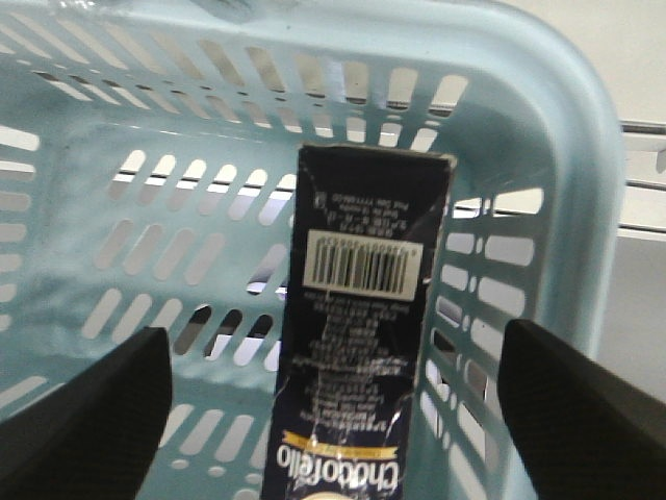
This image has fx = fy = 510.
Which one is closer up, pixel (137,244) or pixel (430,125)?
Pixel (430,125)
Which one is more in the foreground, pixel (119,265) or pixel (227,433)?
Pixel (227,433)
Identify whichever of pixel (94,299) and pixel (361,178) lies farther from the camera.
Pixel (94,299)
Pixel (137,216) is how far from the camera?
0.303 metres
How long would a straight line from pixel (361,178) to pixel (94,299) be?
0.232 metres
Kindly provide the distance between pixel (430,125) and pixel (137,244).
0.184 metres
